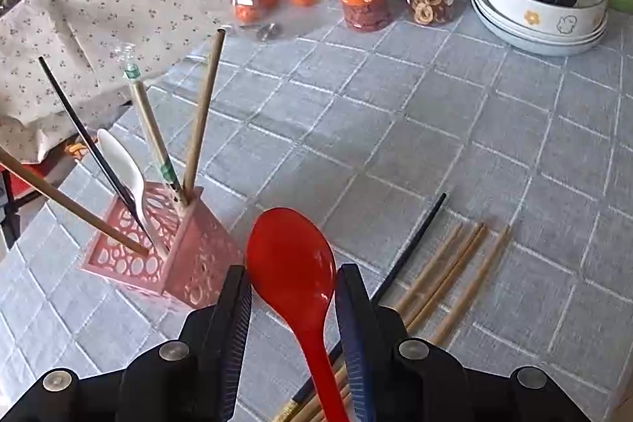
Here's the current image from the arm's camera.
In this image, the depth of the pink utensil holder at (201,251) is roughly 26.4 centimetres.
